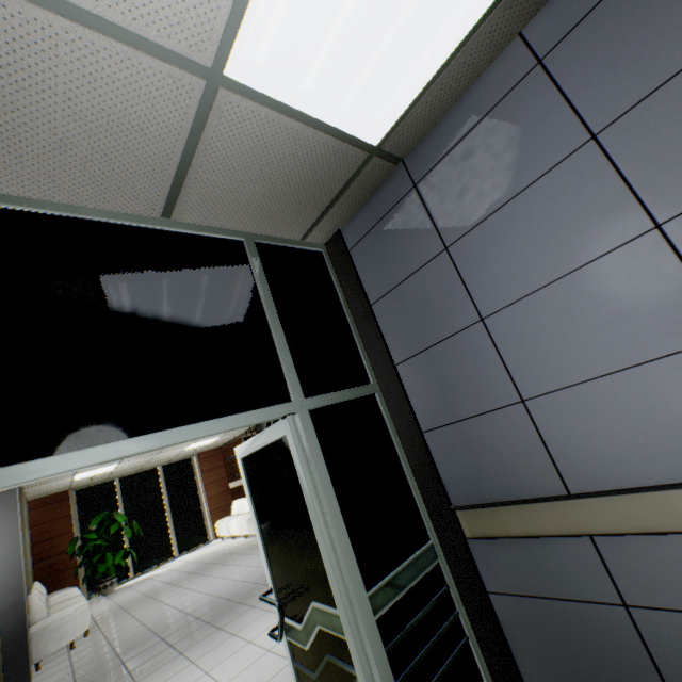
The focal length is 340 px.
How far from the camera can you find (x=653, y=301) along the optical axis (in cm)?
141

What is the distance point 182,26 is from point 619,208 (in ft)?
6.14

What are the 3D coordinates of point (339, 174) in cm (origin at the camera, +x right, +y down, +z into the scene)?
(-1, -106, 217)

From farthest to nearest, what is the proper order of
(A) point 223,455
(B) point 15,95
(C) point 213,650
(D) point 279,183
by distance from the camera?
(A) point 223,455 > (C) point 213,650 > (D) point 279,183 > (B) point 15,95

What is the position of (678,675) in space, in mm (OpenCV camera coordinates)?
(1414, 1401, 1430)

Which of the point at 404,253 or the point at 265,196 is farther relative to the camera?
the point at 404,253

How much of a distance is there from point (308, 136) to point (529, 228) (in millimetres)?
1253

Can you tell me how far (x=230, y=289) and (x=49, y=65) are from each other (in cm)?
118

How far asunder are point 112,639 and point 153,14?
838cm

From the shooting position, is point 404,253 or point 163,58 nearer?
point 163,58

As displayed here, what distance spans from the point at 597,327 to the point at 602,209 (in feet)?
1.72

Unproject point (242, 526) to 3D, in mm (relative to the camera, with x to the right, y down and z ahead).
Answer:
(-3101, 5849, 10727)

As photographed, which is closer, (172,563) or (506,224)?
(506,224)

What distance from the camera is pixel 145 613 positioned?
664 centimetres

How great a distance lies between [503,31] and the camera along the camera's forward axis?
1.66 m

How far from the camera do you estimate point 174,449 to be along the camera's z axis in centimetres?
1070

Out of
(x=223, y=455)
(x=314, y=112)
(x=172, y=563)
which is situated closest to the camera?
(x=314, y=112)

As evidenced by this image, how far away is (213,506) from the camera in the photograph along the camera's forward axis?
13320 mm

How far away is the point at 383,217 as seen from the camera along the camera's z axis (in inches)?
95.0

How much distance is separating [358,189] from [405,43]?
884mm

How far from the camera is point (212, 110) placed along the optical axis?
1.54 meters

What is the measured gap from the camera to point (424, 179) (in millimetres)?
2148

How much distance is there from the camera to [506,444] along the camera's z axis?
189 cm
